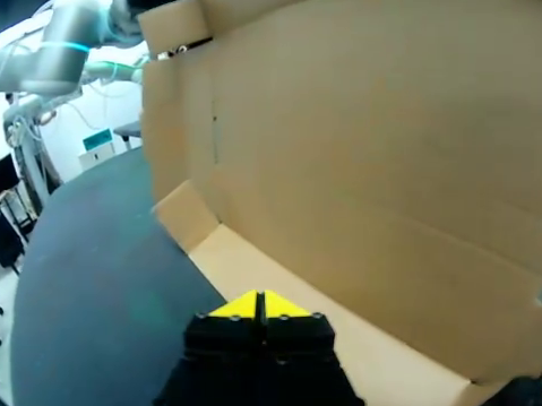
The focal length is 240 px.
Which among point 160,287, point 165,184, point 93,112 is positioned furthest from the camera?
point 93,112

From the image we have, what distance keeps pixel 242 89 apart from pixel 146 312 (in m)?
0.148

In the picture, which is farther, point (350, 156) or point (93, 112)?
point (93, 112)

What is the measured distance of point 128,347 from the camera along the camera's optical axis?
0.098 meters

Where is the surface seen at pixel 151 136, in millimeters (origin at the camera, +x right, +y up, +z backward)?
(-105, 59, -183)

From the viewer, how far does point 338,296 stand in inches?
4.62

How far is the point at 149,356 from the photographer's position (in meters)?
0.095

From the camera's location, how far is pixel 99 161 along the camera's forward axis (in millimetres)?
2061

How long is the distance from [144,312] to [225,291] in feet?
0.182

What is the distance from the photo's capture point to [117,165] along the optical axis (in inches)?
17.96

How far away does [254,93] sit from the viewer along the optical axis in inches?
4.67

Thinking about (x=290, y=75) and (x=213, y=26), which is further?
(x=213, y=26)

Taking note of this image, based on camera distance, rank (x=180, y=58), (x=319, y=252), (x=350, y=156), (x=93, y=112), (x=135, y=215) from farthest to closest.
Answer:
(x=93, y=112), (x=135, y=215), (x=180, y=58), (x=319, y=252), (x=350, y=156)

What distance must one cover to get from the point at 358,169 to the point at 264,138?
0.183ft

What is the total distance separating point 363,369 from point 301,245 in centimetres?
7.6

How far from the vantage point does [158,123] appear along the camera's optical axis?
0.181 m

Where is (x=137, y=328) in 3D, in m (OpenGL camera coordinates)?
(-0.078, -0.076, -0.111)

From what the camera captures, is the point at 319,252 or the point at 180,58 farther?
the point at 180,58

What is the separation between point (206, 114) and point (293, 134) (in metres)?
0.082

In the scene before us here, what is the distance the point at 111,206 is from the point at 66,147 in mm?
2747

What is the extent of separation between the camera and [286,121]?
109 mm

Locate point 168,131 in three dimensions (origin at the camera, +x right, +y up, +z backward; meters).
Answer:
(-0.089, 0.062, -0.187)

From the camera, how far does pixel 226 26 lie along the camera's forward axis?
11.4 centimetres
